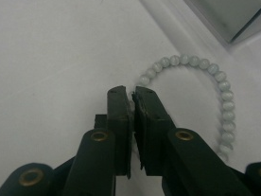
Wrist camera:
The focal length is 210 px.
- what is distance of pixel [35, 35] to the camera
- approx. 12.5 cm
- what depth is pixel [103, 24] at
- approx. 13.0 cm
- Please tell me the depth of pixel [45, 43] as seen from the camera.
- approx. 12.4 cm
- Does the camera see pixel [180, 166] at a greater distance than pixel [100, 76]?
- no
